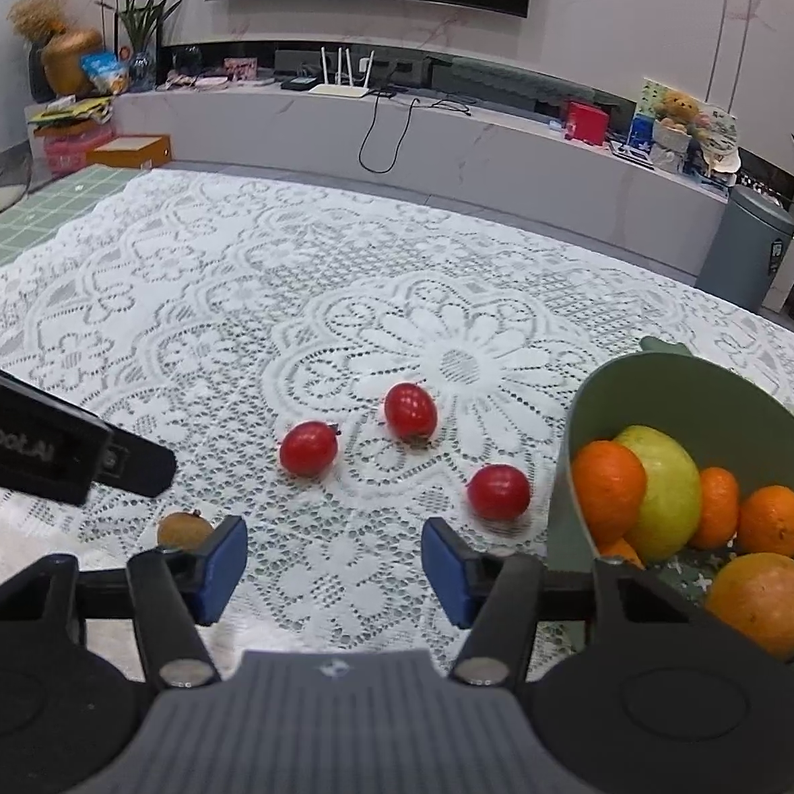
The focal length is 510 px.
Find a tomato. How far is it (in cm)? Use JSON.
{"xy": [498, 493], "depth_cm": 24.0}
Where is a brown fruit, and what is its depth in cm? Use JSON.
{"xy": [753, 588], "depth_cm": 16.2}
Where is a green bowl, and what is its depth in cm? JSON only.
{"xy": [719, 414], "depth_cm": 22.9}
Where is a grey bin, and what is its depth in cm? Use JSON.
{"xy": [753, 238], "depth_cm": 104.9}
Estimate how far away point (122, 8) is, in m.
1.564
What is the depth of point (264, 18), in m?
1.549
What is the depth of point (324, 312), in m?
0.377
